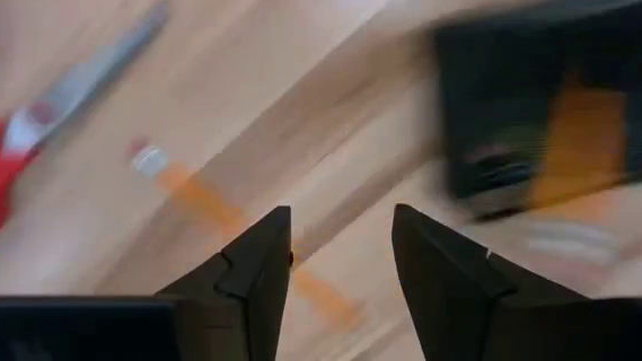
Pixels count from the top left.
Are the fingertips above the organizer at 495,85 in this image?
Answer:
No
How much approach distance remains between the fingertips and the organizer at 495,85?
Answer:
11 cm
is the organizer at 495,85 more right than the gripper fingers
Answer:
Yes
